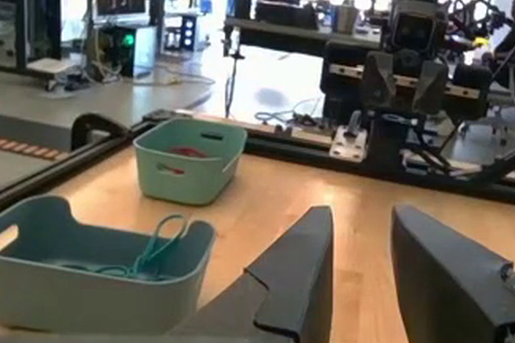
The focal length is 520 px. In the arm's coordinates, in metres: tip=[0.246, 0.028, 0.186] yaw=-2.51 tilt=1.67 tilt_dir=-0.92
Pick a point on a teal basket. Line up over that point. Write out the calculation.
Teal basket: at (51, 292)
Spot straight below the gripper: below the picture
Error right in the picture: about -0.159 m
Error up in the picture: about 0.189 m
Picture right, in the arm's axes = (cos(yaw), sin(yaw)) = (cos(-2.51), sin(-2.51)) = (-0.807, -0.590)
Picture up, in the arm's axes = (-sin(yaw), cos(yaw)) = (0.590, -0.807)
Move = error right * picture right + error up * picture up = -0.159 * (-0.807, -0.590) + 0.189 * (0.590, -0.807) = (0.240, -0.059) m
Target = tip + move = (0.246, 0.028) + (0.240, -0.059) = (0.486, -0.031) m
Distance to move = sqrt(0.240^2 + (-0.059)^2) = 0.247 m
Already lined up (within 0.02 m)? 0.247 >= 0.02, so no
